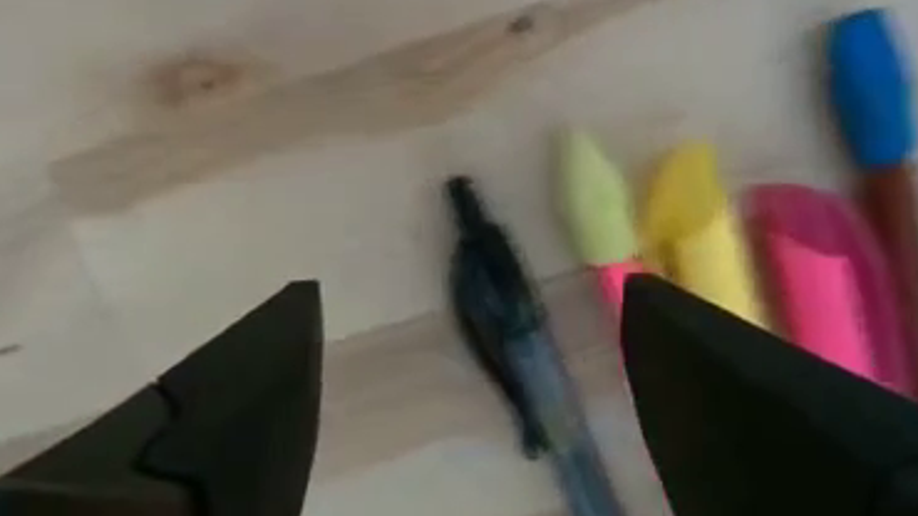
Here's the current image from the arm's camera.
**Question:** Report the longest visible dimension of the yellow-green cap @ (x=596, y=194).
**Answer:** about 2.4 cm

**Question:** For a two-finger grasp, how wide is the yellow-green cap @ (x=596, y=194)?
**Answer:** about 1.4 cm

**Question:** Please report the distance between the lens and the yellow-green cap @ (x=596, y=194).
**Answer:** about 15.0 cm

